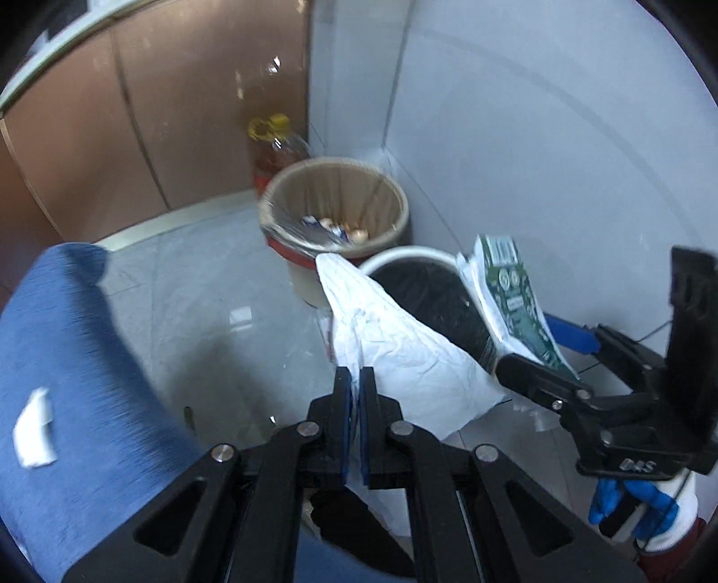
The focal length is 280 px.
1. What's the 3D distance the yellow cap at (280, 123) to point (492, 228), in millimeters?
They're about 496 millimeters apart.
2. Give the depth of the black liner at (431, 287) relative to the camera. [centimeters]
Close to 42.6 centimeters.
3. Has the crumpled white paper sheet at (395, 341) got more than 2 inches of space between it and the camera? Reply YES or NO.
YES
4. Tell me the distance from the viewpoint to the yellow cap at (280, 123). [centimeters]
Roughly 50.8 centimeters from the viewpoint.
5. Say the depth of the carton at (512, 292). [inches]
The camera is 5.8 inches from the carton at (512, 292).
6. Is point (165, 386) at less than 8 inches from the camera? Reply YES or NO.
NO
